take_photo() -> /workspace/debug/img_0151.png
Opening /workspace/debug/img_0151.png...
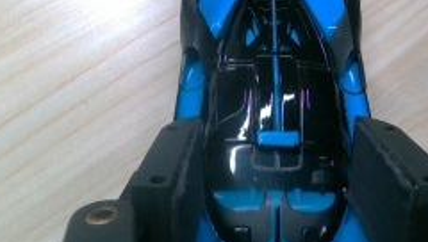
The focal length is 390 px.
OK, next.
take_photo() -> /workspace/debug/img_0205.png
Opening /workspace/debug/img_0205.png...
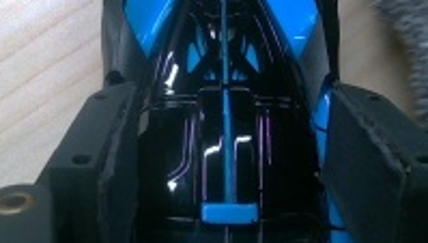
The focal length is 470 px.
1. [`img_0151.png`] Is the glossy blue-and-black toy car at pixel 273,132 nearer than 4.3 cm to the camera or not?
No
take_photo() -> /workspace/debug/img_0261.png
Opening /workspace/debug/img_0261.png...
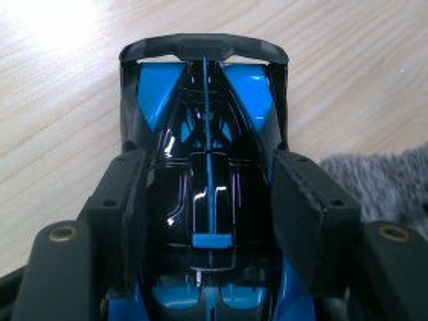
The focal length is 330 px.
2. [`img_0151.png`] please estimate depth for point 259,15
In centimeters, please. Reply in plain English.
Relative to the camera, point 259,15 sits at a depth of 11.8 cm.
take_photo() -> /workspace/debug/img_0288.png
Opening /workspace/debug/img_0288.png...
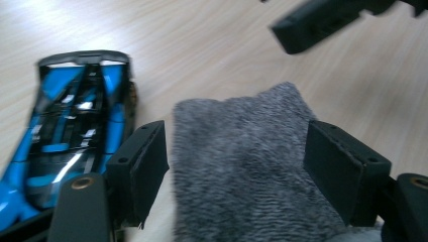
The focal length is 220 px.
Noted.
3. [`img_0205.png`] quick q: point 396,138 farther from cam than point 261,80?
No
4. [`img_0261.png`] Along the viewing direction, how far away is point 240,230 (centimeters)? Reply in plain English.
Seen from the camera, point 240,230 lies at a depth of 9.1 cm.
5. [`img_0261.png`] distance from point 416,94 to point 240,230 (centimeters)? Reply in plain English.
The segment joining point 416,94 and point 240,230 has a length of 14.4 cm.
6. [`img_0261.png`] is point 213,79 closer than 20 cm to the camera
Yes
